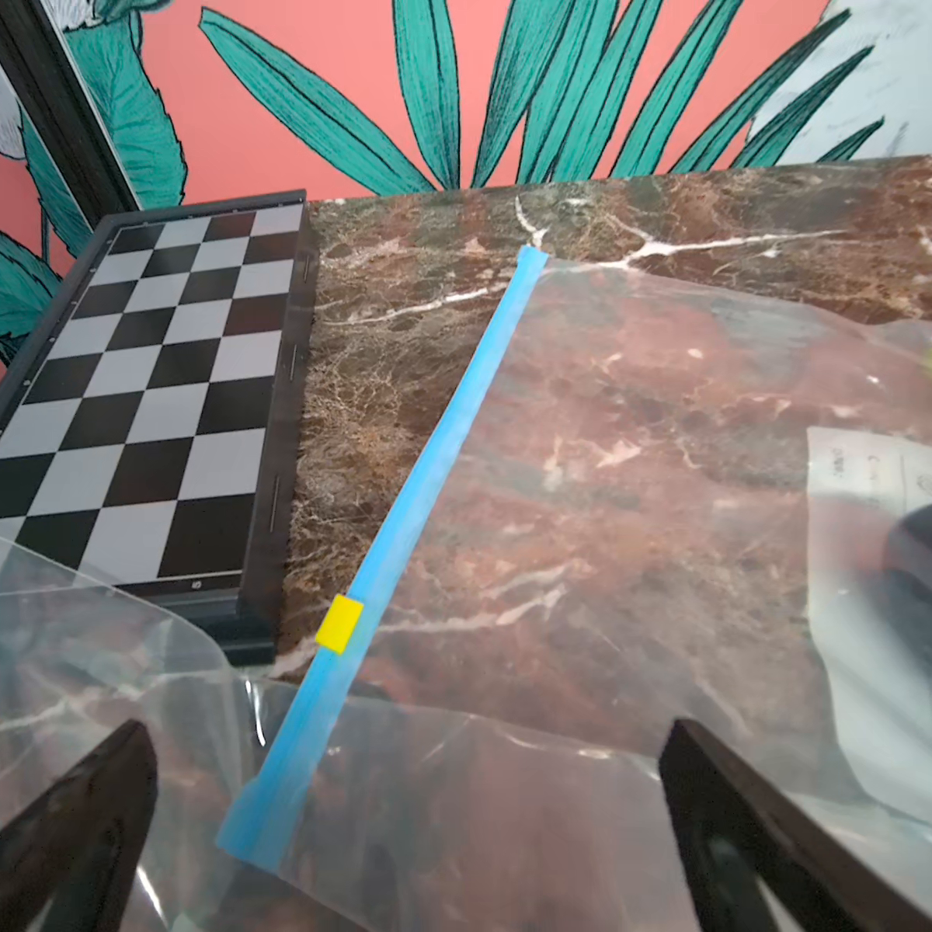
Tell me which way, left or right, the TCP should go for the blue zipper strip at (266, 810).
(A) right
(B) left
=> (B) left
Determine the axial distance between the fingertips and the blue zipper strip at (266, 810). In centimetres, please.
=> 2.9 centimeters
